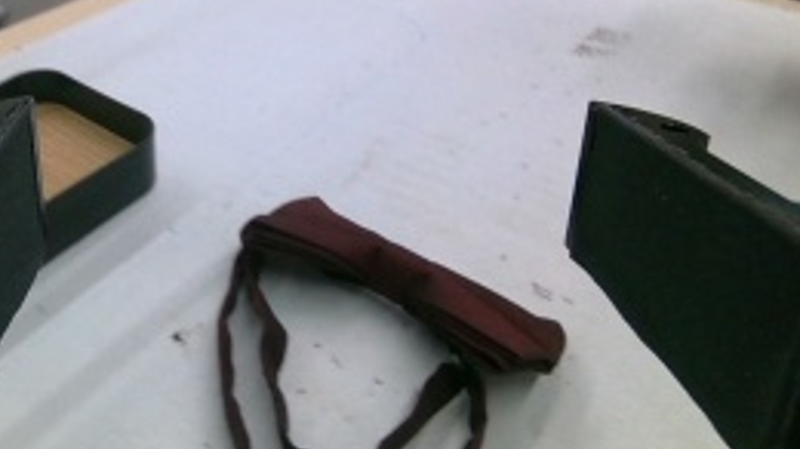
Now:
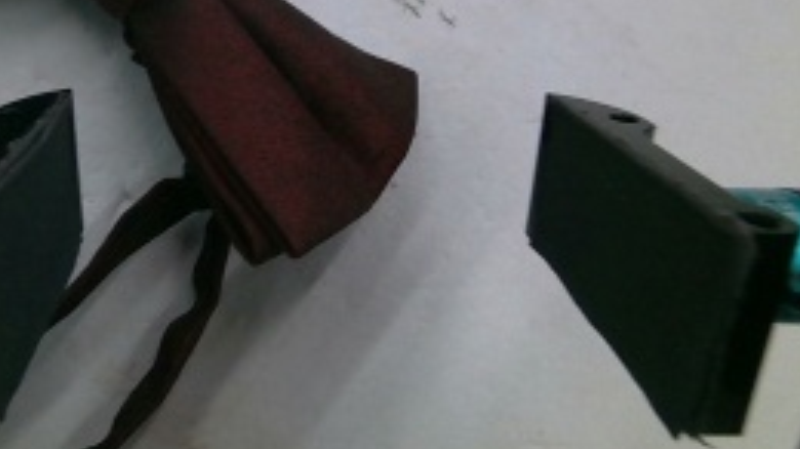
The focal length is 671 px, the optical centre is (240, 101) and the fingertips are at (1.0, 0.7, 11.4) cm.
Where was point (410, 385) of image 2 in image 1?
out of view
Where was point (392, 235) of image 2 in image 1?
[578, 409]
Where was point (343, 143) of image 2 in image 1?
[530, 337]
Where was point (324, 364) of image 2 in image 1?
out of view
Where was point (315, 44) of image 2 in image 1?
[502, 301]
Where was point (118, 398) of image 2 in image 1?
out of view
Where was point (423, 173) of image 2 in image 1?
[584, 377]
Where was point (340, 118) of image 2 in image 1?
[525, 328]
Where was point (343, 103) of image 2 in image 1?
[524, 322]
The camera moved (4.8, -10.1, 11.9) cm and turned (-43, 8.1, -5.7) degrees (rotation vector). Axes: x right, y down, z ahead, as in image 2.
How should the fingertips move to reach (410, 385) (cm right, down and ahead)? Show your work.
Match in image 1: out of view, so can't triangulate
Depth by eye ~ 12.8 cm
Right of the camera = (x - centre x) * depth / focal length = (410 - 240) * 12.8 / 671 = 3.2 cm
Down from the camera = (y - centre y) * depth / focal length = (385 - 101) * 12.8 / 671 = 5.4 cm
From the fingertips = (right, down, depth) - fingertips = (3.2, 5.4, 12.8) - (1.0, 0.7, 11.4) = (2.2, 4.7, 1.4) cm
Between the fingers? no
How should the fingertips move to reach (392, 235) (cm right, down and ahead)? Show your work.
Match in image 1: (578, 409)
Lens distortion: small
With the camera's turn undone = (578, 409) rotated by (43, -8.1, 5.7) degrees = (445, -99)
Disparity in y = -99 - 235 = -334 px
Pixels from centre = -99 - 101 = -200 px
Depth = (focal length * move down - pixels from centre * move ahead) / disparity = (671 * (-10.1) - (-200) * 11.9) / (-334) = (-6777.1 - (-2380)) / (-334) = -4397.1 / (-334) = 13.2 cm
Right of the camera = (x - centre x) * depth / focal length = (392 - 240) * 13.2 / 671 = 3.0 cm
Down from the camera = (y - centre y) * depth / focal length = (235 - 101) * 13.2 / 671 = 2.6 cm
From the fingertips = (right, down, depth) - fingertips = (3.0, 2.6, 13.2) - (1.0, 0.7, 11.4) = (2.0, 1.9, 1.8) cm
Between the fingers? no
